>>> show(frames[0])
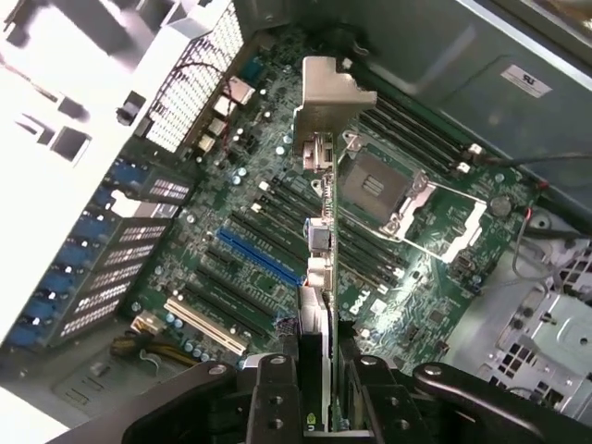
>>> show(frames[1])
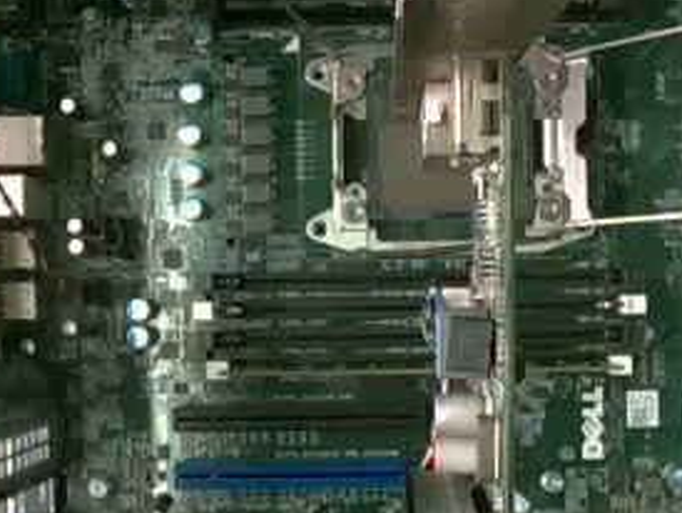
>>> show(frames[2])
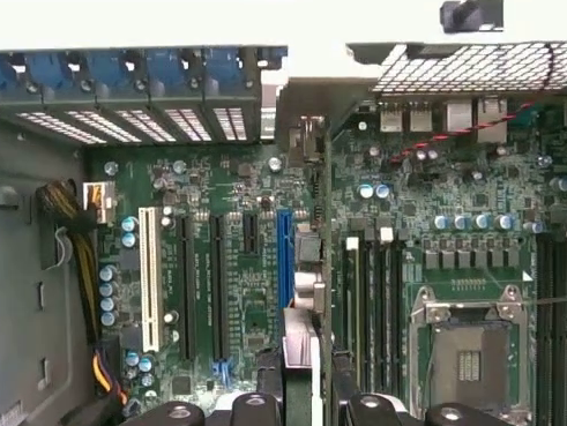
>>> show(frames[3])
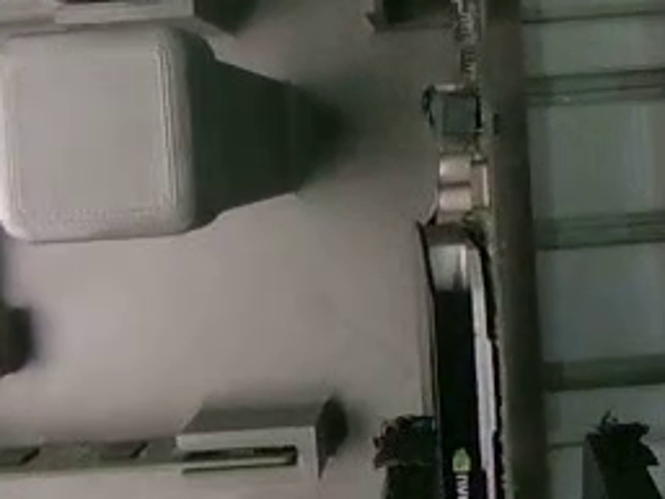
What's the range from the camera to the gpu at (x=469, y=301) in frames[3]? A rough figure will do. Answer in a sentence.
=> The gpu at (x=469, y=301) in frames[3] sits about 20 centimeters away.
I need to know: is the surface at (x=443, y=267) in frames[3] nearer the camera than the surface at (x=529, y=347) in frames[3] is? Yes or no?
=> Yes.
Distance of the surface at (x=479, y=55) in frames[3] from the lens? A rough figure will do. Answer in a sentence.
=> It's 21 centimeters away.
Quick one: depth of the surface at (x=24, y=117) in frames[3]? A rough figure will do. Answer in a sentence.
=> It's roughly 14 centimeters from the lens.
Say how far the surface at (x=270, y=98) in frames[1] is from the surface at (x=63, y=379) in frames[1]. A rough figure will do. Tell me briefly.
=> approx 13 centimeters
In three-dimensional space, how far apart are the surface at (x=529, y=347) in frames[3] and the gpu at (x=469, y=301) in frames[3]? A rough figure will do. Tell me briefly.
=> Approximately 8 centimeters.
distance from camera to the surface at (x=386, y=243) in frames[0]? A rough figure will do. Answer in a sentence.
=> The camera is 35 centimeters from the surface at (x=386, y=243) in frames[0].
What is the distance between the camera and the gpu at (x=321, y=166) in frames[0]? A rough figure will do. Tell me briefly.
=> Roughly 14 centimeters.
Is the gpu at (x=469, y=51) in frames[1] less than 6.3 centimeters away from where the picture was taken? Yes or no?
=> No.
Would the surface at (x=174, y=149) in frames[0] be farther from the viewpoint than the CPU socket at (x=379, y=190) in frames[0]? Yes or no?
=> No.
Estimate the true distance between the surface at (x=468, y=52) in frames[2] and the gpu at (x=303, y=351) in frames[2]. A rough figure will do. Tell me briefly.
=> About 13 centimeters apart.
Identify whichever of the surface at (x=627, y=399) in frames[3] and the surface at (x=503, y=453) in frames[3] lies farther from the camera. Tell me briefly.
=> Looks like the surface at (x=627, y=399) in frames[3].
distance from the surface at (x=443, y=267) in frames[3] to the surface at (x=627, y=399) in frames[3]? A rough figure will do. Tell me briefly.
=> Roughly 10 centimeters.
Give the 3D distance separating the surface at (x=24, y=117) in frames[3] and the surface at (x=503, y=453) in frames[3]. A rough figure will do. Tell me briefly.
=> Roughly 11 centimeters in a straight line.
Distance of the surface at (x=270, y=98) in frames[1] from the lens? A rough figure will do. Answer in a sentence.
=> It's roughly 35 centimeters from the lens.
